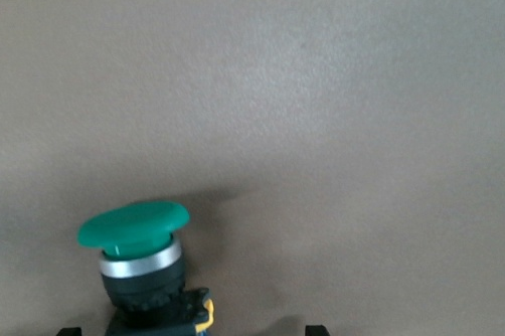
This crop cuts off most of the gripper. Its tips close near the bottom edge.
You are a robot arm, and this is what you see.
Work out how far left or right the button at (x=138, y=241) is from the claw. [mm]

17 to the left

